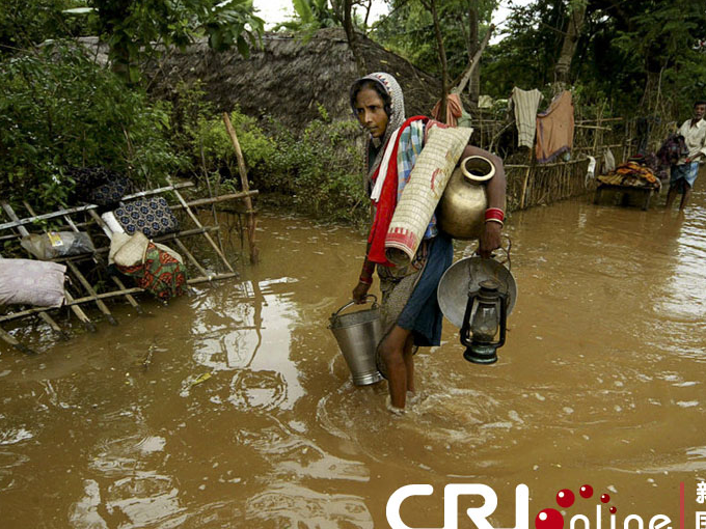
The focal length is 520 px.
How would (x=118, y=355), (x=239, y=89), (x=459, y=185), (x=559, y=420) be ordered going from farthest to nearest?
(x=239, y=89), (x=118, y=355), (x=559, y=420), (x=459, y=185)

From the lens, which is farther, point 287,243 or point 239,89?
point 239,89

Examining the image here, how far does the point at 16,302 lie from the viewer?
3443 mm

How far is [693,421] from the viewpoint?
2547 millimetres

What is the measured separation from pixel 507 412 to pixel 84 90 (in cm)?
364

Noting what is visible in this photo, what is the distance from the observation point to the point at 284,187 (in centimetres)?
807

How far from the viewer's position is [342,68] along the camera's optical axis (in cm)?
815

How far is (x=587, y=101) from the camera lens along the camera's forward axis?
31.8 feet

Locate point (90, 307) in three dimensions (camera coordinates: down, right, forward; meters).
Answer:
(0.33, -2.03, 4.16)

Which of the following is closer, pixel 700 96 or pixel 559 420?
pixel 559 420

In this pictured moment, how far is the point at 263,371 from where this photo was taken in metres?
3.24

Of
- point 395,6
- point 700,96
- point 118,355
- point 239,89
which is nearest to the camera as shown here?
point 118,355

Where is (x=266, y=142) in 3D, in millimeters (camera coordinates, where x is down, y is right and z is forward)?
(-1767, -1245, 7600)

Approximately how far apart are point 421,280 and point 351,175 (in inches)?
170

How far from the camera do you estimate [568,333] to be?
3.60 m

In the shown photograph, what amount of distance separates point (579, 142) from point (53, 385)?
8036 millimetres

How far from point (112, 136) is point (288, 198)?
387 centimetres

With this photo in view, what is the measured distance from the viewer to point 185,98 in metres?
8.63

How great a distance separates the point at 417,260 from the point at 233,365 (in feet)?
5.18

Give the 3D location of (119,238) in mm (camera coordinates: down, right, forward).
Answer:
(-193, -1681, 3864)

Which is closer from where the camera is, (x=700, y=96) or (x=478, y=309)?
(x=478, y=309)

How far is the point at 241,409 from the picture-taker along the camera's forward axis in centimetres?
282

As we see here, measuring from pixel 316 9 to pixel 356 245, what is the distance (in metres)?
6.61
